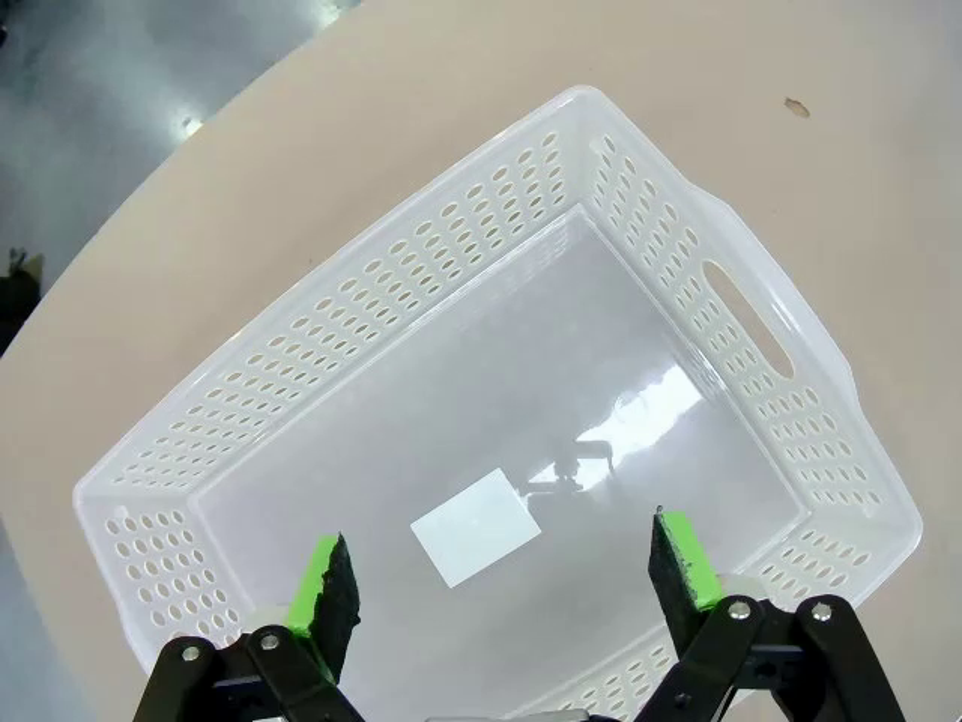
The overall length of the white label works out to 5.1cm.
In reality, the white label is 3.6cm wide.
The white label located at (477, 527) lies at a distance from the basket located at (378, 288) of about 11.3cm.
